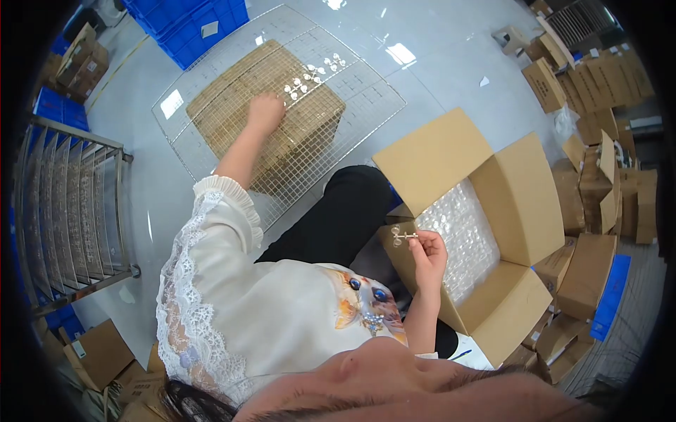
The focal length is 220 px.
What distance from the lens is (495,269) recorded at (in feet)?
2.13

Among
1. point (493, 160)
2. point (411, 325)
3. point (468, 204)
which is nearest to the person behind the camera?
point (411, 325)

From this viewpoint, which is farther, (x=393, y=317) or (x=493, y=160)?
(x=493, y=160)

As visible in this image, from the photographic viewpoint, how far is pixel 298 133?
19.87 inches

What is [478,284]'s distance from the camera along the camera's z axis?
0.65 metres

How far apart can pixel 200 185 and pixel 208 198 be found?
1.56 inches

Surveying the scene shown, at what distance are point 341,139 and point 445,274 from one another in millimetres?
524

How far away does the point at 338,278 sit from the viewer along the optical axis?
1.108 ft

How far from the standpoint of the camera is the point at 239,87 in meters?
0.47

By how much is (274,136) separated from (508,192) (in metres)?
0.66

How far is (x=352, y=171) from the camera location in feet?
1.47

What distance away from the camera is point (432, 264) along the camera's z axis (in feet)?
1.14

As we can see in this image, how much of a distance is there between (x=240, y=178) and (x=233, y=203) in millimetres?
58

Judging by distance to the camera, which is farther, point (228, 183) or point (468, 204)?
point (468, 204)

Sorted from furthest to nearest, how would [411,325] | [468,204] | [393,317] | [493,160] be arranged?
[468,204], [493,160], [411,325], [393,317]

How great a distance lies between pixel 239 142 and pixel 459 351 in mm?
1002

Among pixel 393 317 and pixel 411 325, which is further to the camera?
pixel 411 325

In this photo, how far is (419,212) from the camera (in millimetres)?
440

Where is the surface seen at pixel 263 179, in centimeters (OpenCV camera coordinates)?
(-19.2, -7.1, 49.6)

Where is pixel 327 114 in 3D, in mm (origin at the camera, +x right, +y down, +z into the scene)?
(-41, -240, 516)

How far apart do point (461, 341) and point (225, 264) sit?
870mm

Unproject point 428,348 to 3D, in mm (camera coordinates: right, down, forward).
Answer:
(173, 284, 351)

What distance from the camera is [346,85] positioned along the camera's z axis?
522 millimetres
